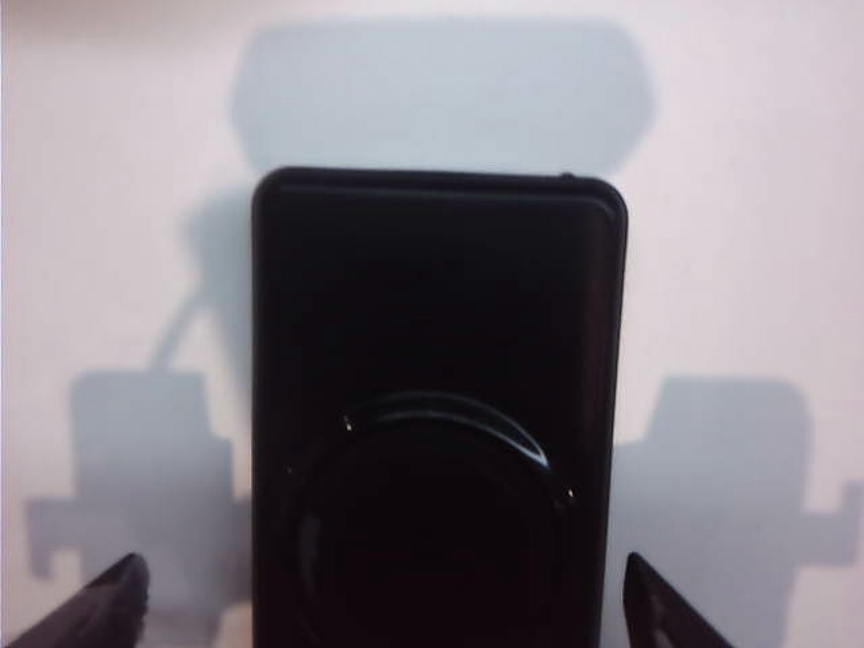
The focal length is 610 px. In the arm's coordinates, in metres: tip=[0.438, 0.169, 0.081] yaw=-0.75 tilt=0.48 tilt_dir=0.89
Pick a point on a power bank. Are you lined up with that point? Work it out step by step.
Power bank: at (440, 404)
Going straight down, the gripper lands at: (398, 509)
Offset right in the image ≈ 0.008 m
Offset up in the image ≈ 0.020 m
Image right, in the arm's axes = (cos(yaw), sin(yaw)) = (cos(-0.75), sin(-0.75)) = (0.732, -0.682)
Image up, in the arm's axes = (-sin(yaw), cos(yaw)) = (0.682, 0.732)
Move = offset right × image right + offset up × image up = 0.008 × (0.732, -0.682) + 0.020 × (0.682, 0.732) = (0.019, 0.009) m
Target = tip + move = (0.438, 0.169) + (0.019, 0.009) = (0.457, 0.178) m
Length of the move = √(0.019² + 0.009²) = 0.021 m
Lined up (within 0.02 m)? 0.021 ≥ 0.02, so no
